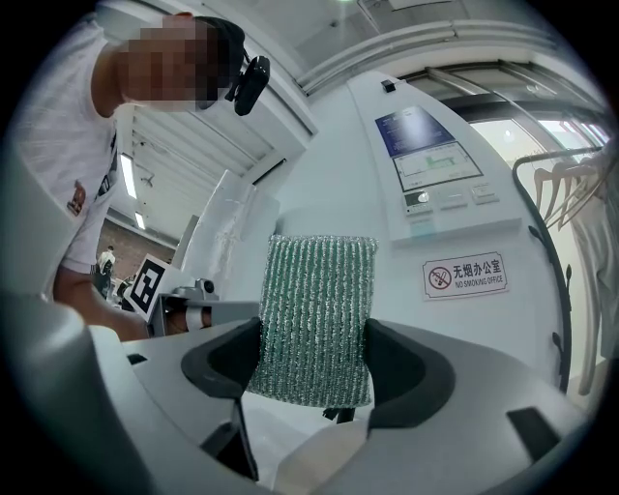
At what distance from the camera does point (221, 192) appear (cm)? Reply in plain English.
=> Point (221, 192) lies at roughly 58.5 cm from the camera.
Camera distance of point (371, 133) (cm)? Reply in plain English.
=> Point (371, 133) lies at roughly 68.9 cm from the camera.
Camera-to-point (396, 160) range (cm)? Reply in plain English.
=> Looking through the camera, point (396, 160) is about 51.6 cm away.
If I'm looking through this camera, how far away is point (235, 164) (cm)? Reply in plain English.
=> The camera is separated from point (235, 164) by 163.7 cm.
Say which is more distant from the camera: point (225, 372) or point (298, 149). Reply in plain English.
=> As for point (225, 372) and point (298, 149), the farther away is point (298, 149).
I want to know how far point (253, 360) is from the camera. (Unit: cm) Reply in plain English.
=> The camera is separated from point (253, 360) by 7.0 cm.
Distance from point (253, 360) to point (298, 149) (cm)? Reply in plain English.
=> The distance of point (298, 149) from point (253, 360) is about 145.7 cm.
